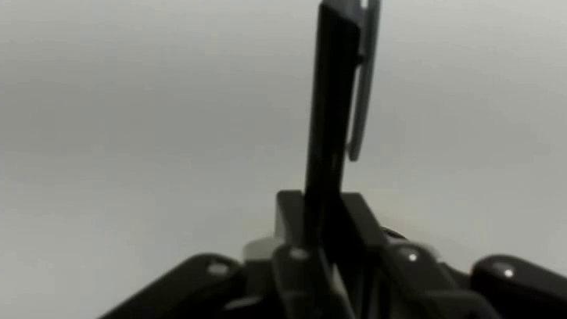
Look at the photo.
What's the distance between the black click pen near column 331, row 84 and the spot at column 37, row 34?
About 26.9cm apart.
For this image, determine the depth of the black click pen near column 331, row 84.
Around 17.1cm.
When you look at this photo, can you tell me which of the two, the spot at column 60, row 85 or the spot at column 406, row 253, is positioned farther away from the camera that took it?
The spot at column 60, row 85, I'd say.
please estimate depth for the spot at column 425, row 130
38.1cm or so.
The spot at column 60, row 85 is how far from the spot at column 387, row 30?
Around 21.6cm.
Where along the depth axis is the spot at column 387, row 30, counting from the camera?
Somewhere near 37.2cm.
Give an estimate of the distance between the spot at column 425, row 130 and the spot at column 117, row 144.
Straight line: 20.2cm.
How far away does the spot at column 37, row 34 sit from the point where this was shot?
Looks like 36.5cm.
